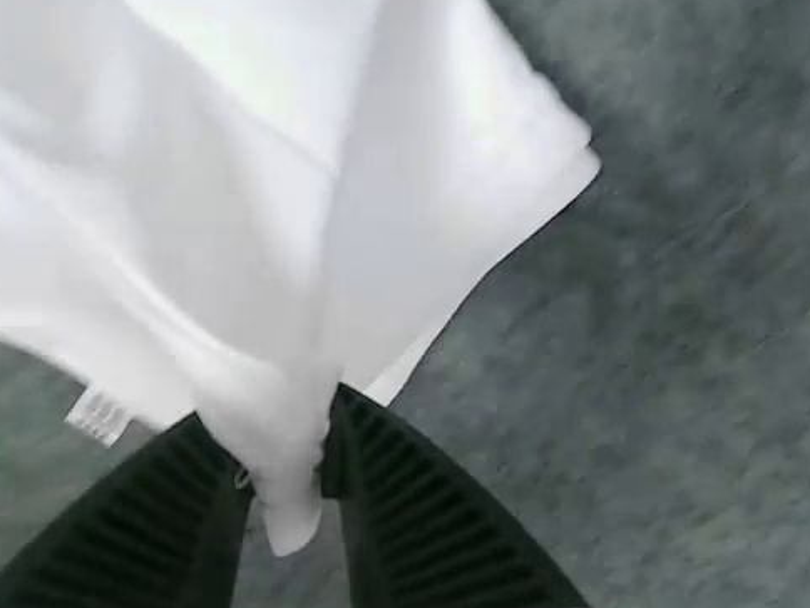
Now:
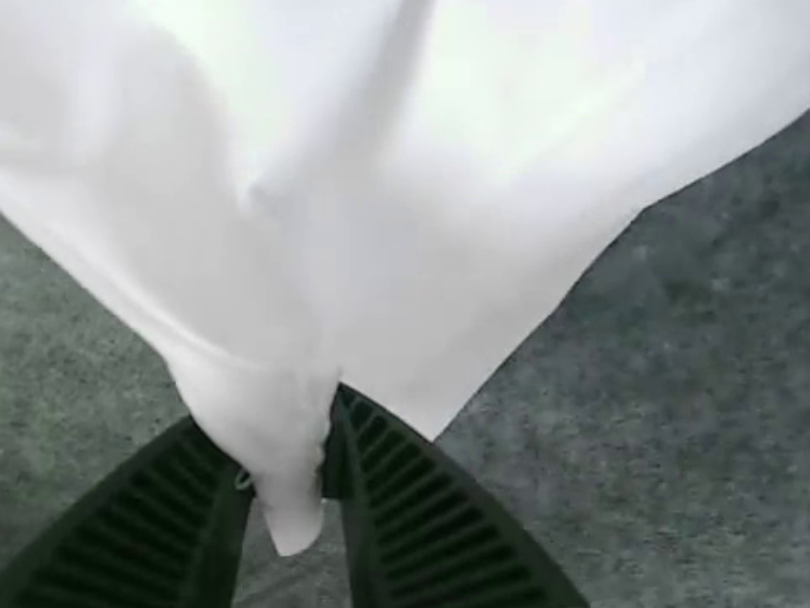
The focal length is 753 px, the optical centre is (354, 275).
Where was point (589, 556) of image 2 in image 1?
hidden
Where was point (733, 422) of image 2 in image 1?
[551, 465]
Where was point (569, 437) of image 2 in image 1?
hidden
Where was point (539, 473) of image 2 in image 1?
hidden
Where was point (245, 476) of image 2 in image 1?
on the gripper
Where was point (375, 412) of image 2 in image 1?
on the gripper
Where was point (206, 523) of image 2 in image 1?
on the gripper
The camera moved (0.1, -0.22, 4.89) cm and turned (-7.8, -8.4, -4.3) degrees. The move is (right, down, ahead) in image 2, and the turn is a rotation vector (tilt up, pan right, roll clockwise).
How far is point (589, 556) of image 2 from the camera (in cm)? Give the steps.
Match in image 1: hidden, so can't triangulate
Estimated depth ≈ 20.3 cm
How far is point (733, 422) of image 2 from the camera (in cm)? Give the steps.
Match in image 1: (551, 465)
Lens distortion: small
With the camera's turn undone = (551, 465) rotated by (7.8, 8.4, 4.3) degrees = (656, 384)
Disparity in x = 656 - 733 = -77 px
Pixels from centre = 656 - 354 = 302 px
Depth = (focal length × move right - pixels from centre × move ahead) / disparity = (753 × 0.1 - 302 × 4.89) / (-77) = (75.3 - 1476.78) / (-77) = -1401.48 / (-77) = 18.2 cm
